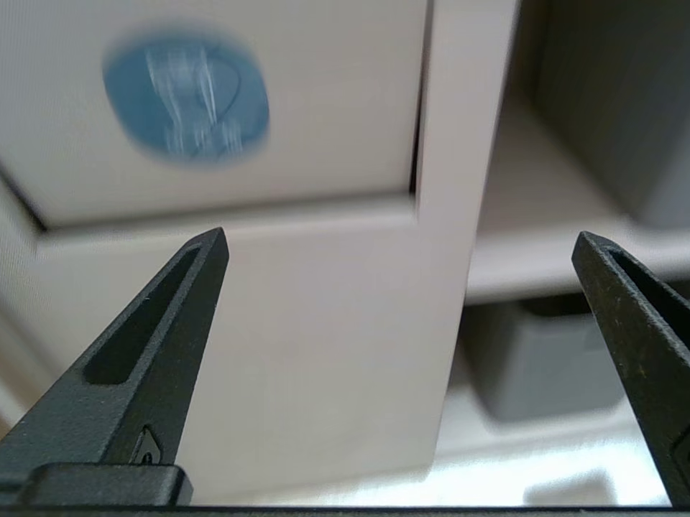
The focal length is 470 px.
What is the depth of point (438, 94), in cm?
30.9
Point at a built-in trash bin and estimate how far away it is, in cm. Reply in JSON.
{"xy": [532, 343], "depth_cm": 59.0}
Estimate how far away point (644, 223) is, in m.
0.506
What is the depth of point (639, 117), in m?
0.485
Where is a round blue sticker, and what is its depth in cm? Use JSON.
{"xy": [181, 80], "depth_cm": 28.7}
